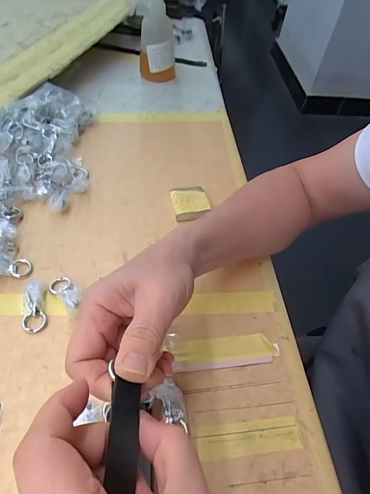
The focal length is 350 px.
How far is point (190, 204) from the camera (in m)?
0.433
